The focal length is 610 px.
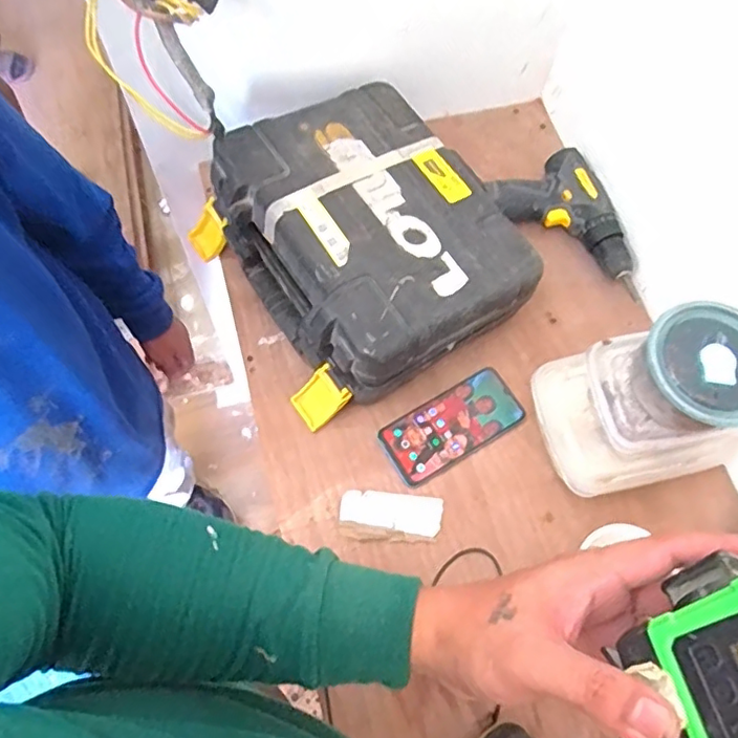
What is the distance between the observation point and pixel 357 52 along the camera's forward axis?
763 mm

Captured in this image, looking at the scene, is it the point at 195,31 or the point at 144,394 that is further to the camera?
the point at 144,394

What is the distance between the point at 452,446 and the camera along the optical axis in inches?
26.81

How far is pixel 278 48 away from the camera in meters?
0.718

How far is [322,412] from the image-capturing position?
2.223 feet

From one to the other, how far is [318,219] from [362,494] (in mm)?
295

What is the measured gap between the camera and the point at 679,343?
0.535 meters

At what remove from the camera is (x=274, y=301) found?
719 mm

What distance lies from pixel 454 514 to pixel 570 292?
32.5 cm

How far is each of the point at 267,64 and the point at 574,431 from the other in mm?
549

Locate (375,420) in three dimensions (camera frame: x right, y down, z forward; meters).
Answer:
(0.008, 0.058, 0.688)

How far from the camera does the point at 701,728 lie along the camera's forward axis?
0.778 ft

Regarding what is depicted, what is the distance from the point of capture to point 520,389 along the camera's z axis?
2.343 ft

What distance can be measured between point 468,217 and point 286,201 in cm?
19.7

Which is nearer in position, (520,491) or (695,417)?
(695,417)

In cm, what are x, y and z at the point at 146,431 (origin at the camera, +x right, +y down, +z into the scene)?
(-26.3, 7.4, 72.3)

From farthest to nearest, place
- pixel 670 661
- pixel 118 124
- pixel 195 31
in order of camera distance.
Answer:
1. pixel 118 124
2. pixel 195 31
3. pixel 670 661

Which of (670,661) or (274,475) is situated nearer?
(670,661)

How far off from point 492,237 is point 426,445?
0.238 metres

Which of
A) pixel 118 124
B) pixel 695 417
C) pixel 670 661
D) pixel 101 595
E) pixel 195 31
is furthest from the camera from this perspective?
pixel 118 124

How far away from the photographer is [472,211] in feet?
2.214

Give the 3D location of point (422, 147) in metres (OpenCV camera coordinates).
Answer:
(0.062, -0.255, 0.702)

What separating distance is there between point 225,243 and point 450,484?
391 mm
